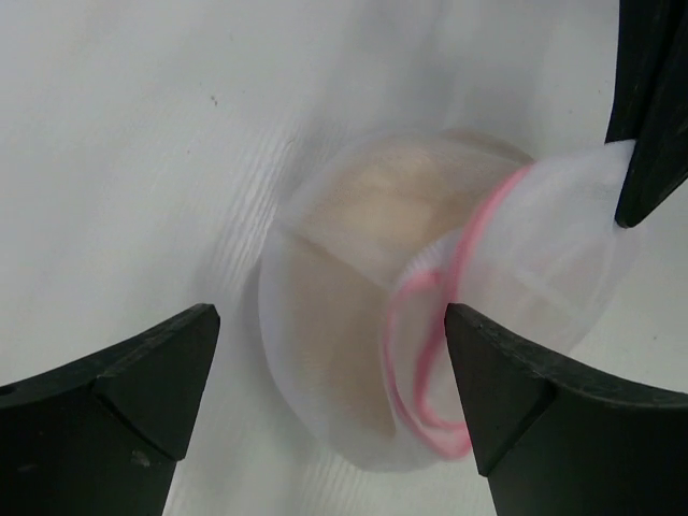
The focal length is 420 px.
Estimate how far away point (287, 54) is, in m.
0.26
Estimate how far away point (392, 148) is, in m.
0.27
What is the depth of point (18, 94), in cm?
21.3
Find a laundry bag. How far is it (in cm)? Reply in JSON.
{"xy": [507, 235], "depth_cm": 14.9}
